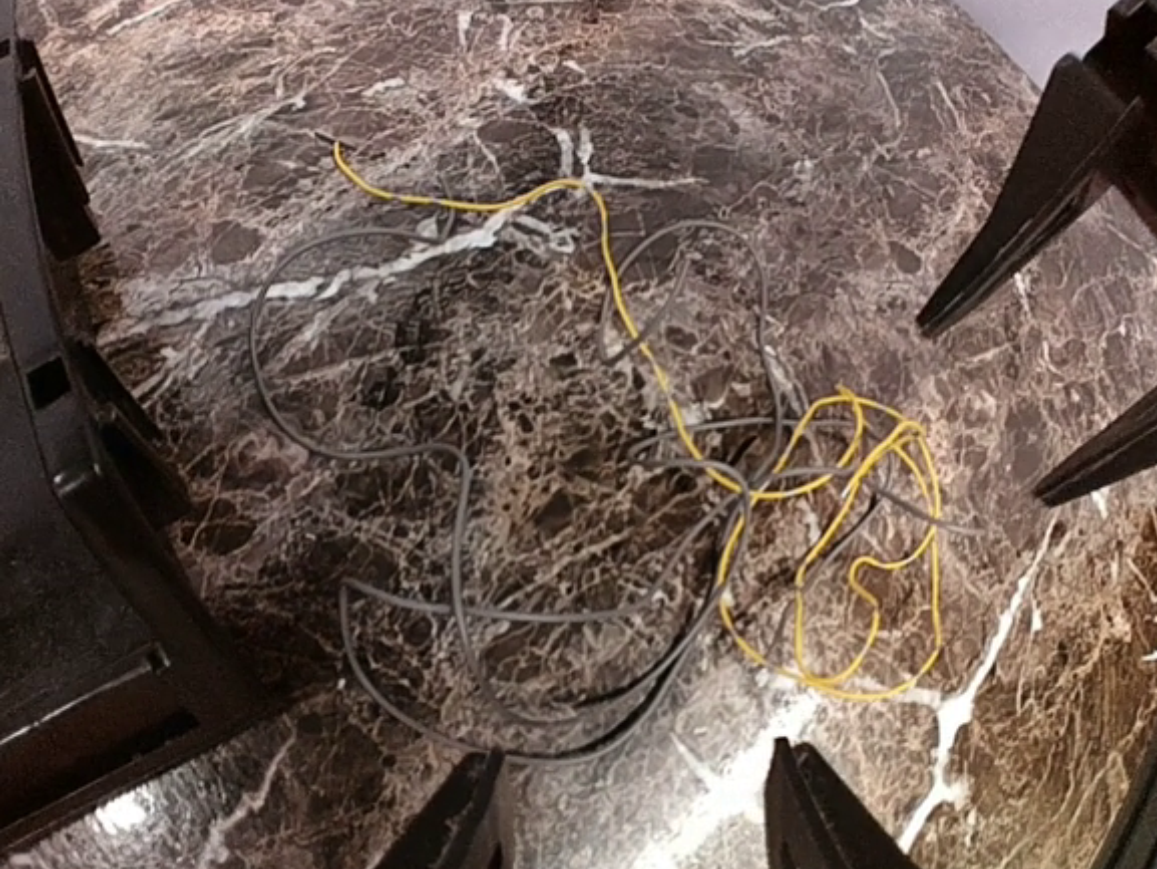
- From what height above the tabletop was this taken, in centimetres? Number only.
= 17.3
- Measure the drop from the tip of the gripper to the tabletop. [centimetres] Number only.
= 7.3
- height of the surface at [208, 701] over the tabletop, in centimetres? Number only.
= 3.9
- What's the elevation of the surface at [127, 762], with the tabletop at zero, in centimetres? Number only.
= 3.4
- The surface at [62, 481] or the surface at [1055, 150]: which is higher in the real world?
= surface at [1055, 150]
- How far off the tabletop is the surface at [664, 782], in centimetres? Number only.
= 0.0
